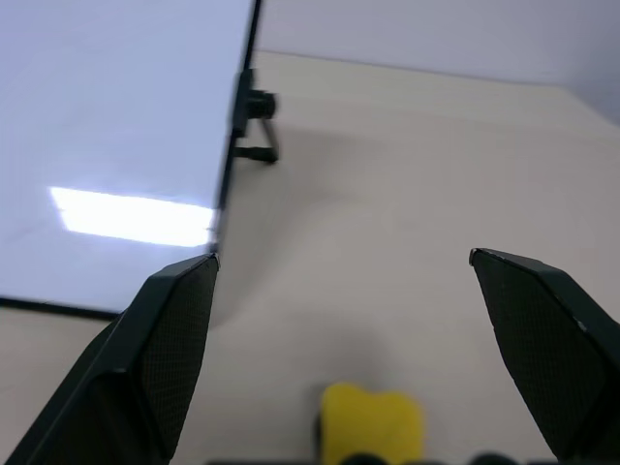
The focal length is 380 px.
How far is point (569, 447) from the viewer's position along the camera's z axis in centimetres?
6.7

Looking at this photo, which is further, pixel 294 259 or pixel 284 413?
pixel 294 259

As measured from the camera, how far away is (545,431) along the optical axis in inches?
2.87

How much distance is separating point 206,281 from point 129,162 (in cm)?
12.3

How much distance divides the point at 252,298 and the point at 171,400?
0.408 feet

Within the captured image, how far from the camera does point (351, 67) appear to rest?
46.6cm

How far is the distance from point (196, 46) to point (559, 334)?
0.205 meters

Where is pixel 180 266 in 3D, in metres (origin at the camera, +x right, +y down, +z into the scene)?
(-0.028, 0.008, 0.086)

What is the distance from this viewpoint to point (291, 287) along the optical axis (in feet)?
0.668

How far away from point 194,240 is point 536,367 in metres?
0.148

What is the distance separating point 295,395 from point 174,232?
0.093 metres

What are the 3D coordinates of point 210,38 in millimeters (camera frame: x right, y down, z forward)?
(-50, -104, 203)

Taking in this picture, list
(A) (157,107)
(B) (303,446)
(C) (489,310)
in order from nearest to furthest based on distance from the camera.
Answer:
(C) (489,310) < (B) (303,446) < (A) (157,107)

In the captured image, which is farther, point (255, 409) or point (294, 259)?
point (294, 259)

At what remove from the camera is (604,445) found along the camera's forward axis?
64 millimetres

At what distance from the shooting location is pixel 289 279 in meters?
0.208

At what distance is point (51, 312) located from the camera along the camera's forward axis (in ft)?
0.581

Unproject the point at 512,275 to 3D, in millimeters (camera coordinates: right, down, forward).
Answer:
(46, 10, 84)

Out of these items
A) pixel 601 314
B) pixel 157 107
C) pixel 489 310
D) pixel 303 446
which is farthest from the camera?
pixel 157 107

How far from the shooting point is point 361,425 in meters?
0.139

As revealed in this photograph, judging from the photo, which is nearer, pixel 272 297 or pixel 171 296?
pixel 171 296

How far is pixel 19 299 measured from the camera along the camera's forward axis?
0.579 feet

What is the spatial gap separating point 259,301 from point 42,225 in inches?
4.37
